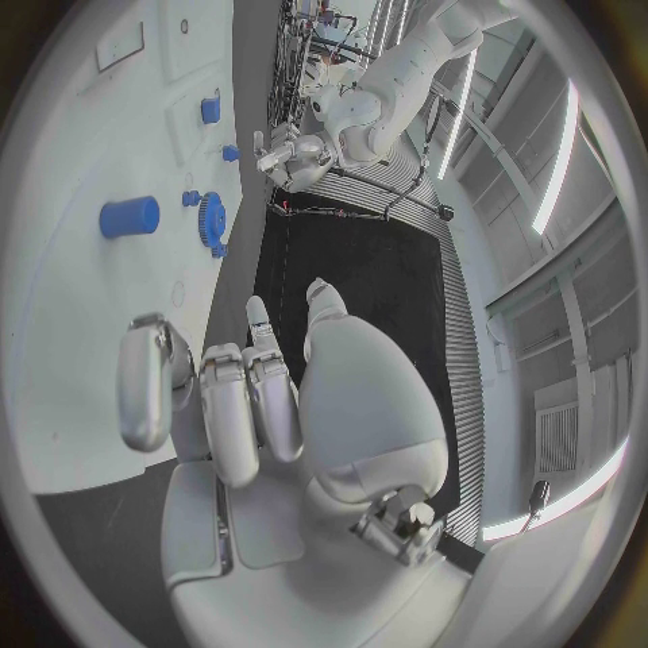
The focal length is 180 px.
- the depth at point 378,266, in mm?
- roughly 1306 mm
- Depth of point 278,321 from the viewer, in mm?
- roughly 1073 mm
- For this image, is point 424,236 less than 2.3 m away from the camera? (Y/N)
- Y
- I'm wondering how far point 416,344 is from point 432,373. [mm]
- roughly 246 mm
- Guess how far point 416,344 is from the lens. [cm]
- roughly 127.4 cm
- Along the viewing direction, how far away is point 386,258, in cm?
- roughly 134.2 cm
